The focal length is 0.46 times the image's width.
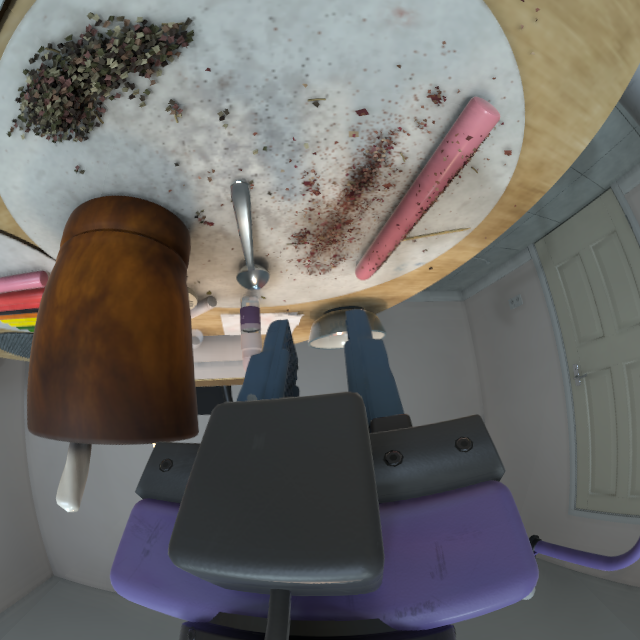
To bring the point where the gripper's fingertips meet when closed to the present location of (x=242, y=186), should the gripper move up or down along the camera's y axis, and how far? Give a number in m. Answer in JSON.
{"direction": "up", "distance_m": 0.082}

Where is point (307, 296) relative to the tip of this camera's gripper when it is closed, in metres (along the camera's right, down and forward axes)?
(-0.014, -0.035, 0.169)

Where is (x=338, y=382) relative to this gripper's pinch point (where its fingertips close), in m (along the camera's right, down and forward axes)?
(0.141, 0.467, 2.047)

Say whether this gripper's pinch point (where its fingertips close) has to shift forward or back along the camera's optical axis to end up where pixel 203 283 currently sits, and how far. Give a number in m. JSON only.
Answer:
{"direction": "forward", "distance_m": 0.104}

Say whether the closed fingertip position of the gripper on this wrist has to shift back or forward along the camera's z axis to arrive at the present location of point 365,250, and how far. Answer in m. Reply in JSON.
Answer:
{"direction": "forward", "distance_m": 0.079}

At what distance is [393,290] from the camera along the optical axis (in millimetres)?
346

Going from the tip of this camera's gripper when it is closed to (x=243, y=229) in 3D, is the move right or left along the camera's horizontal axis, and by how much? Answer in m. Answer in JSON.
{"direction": "left", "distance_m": 0.050}

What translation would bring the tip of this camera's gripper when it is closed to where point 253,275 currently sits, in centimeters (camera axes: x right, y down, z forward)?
(-5.9, -4.8, 9.5)

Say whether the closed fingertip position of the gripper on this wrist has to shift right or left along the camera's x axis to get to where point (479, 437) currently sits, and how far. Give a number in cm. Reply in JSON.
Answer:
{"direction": "right", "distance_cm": 3.9}

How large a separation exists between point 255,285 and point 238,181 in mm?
130

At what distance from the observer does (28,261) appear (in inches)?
6.25

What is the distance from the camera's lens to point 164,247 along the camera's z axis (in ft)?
0.483

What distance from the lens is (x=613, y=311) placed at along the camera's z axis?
1141 mm

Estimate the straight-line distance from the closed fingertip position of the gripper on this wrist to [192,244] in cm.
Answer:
12.0

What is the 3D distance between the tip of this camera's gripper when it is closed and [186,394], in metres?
0.079

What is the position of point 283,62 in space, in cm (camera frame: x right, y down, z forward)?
(-1.4, -9.7, 8.1)

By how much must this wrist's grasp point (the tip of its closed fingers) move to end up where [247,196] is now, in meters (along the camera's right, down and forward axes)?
(-0.042, -0.080, -0.003)

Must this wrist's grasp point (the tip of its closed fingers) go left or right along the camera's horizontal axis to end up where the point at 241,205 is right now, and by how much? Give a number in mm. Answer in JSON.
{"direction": "left", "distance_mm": 47}
